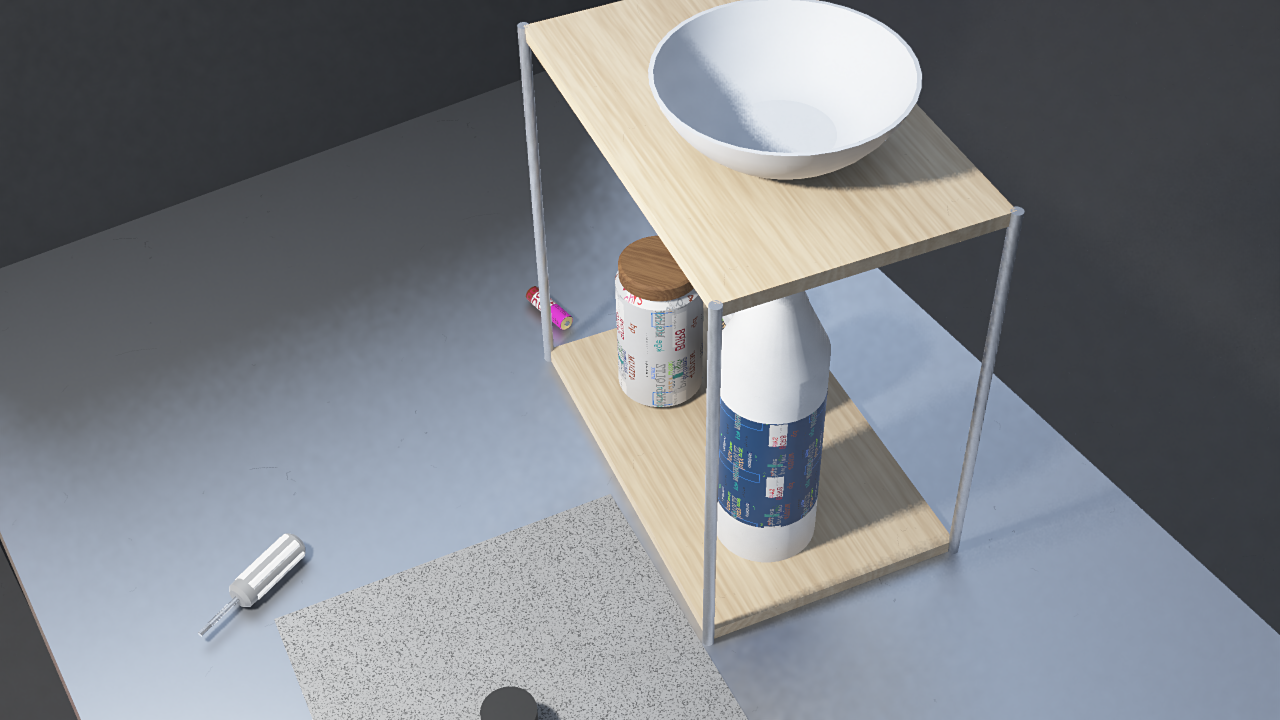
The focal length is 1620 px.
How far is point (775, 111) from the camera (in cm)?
105.1
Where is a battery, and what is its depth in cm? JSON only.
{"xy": [556, 309], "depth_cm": 138.7}
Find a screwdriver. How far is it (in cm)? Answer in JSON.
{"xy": [262, 574], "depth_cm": 118.1}
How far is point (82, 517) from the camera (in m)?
1.251
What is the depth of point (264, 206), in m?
1.515
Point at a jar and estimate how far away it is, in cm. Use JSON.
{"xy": [657, 326], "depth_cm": 123.7}
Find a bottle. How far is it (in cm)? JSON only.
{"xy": [771, 428], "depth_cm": 109.2}
